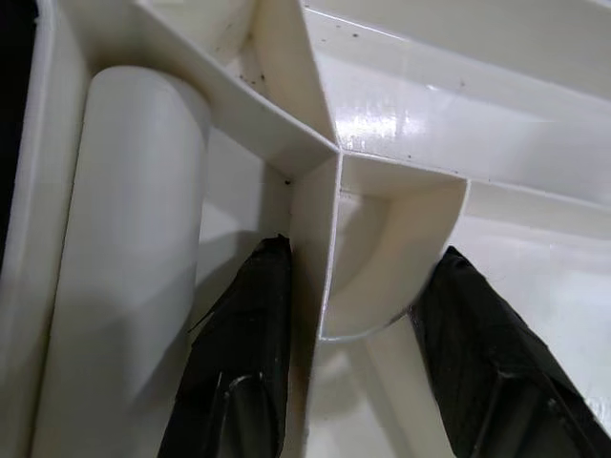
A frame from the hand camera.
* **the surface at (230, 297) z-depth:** 7.0 cm
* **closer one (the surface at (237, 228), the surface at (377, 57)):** The surface at (237, 228)
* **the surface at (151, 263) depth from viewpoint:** 7.8 cm
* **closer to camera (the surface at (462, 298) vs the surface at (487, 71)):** The surface at (462, 298)
